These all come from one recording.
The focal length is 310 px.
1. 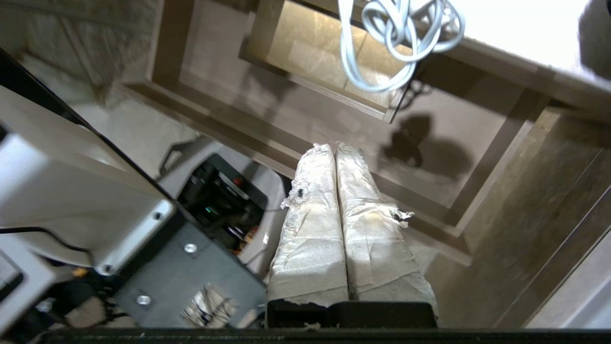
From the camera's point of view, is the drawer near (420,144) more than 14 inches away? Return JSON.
{"answer": true}
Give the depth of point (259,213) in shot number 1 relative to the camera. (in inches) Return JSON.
{"answer_in": 40.1}
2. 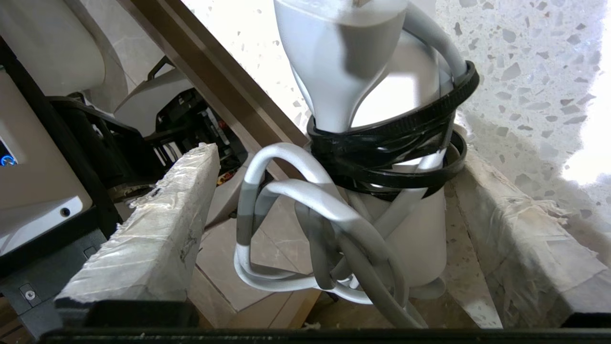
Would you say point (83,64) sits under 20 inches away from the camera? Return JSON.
{"answer": false}
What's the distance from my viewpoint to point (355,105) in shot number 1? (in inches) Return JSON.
{"answer_in": 33.2}
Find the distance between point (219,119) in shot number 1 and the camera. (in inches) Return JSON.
{"answer_in": 33.7}
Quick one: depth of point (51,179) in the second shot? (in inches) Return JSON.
{"answer_in": 14.6}
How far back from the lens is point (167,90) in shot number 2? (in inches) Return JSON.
{"answer_in": 36.4}
